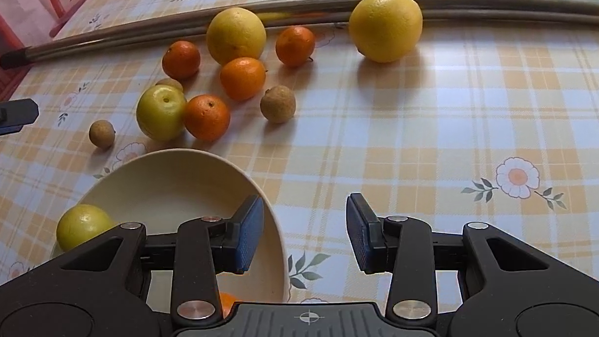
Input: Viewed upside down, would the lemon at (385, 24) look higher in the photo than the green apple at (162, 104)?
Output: No.
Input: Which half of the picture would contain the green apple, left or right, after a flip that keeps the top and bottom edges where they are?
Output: Right.
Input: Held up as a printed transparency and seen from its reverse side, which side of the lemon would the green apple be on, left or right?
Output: Right.
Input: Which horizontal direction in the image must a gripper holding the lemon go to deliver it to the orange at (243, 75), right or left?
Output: Left.
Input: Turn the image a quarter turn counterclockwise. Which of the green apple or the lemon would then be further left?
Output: The lemon.
